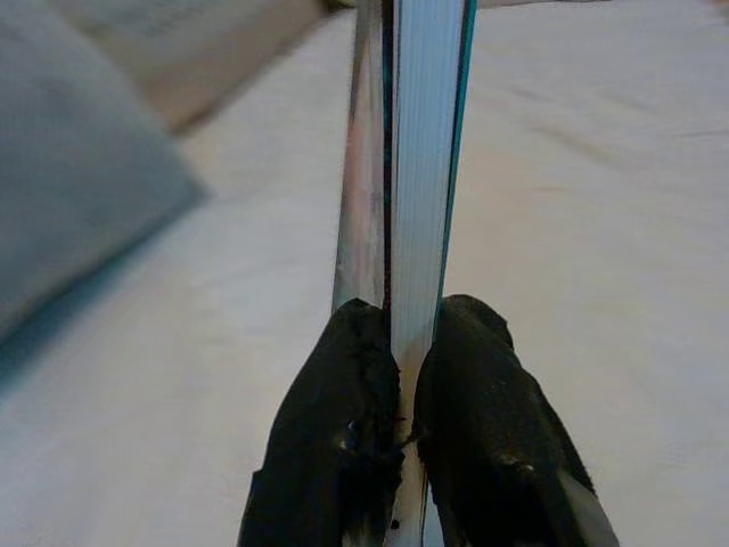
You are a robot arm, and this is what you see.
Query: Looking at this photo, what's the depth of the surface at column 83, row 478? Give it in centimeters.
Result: Approximately 24.0 centimeters.
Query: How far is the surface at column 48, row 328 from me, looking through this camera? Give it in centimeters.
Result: That's 31.5 centimeters.
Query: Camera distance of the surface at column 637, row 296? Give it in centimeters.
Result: About 31.4 centimeters.
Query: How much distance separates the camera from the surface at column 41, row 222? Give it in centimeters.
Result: About 29.9 centimeters.
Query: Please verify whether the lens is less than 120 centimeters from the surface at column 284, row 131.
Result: yes
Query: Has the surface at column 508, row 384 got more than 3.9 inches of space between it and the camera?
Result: no
